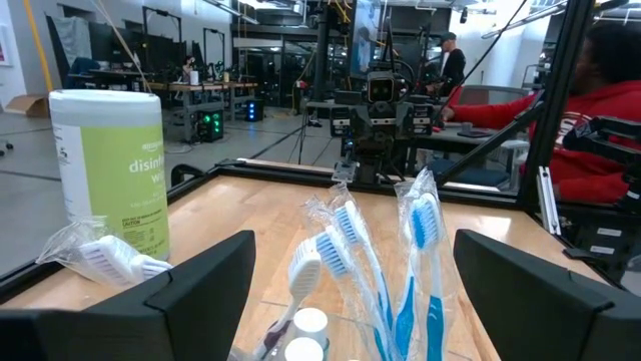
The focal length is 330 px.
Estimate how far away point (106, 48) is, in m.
3.851
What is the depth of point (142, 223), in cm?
37.9
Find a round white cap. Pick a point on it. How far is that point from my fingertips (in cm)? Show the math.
Where the fingertips would meet: pixel (353, 240), depth ≈ 11.0 cm
Round white cap: pixel (310, 317), depth ≈ 21.3 cm
Ahead = object depth - fingertip depth = 21.3 - 11.0 = 10.3 cm
Right of the fingertips ≈ -1.8 cm
Down from the fingertips ≈ 6.9 cm
Total distance = sqrt(ahead^2 + right^2 + down^2) = sqrt(10.3^2 + (-1.8)^2 + 6.9^2) = 12.5 cm
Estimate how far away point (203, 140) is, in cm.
477.3
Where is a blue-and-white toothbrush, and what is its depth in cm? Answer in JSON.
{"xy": [428, 231], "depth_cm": 17.7}
